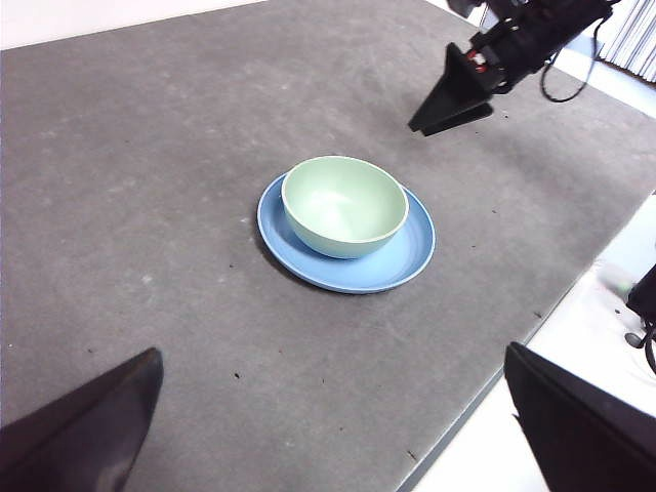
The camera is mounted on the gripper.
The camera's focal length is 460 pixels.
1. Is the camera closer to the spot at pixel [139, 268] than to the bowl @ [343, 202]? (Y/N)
Y
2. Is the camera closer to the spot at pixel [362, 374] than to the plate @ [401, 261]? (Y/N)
Y
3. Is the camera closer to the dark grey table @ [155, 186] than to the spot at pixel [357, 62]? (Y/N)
Y
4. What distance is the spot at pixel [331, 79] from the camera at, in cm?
I'd say 77.2 centimeters.
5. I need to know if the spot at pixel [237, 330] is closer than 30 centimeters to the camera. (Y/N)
N
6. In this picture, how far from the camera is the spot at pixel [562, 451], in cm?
Its depth is about 9.6 centimeters.
